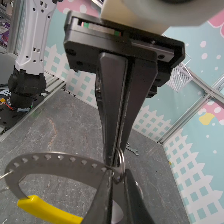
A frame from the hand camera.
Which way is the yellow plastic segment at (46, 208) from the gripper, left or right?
The yellow plastic segment at (46, 208) is positioned to the gripper's left.
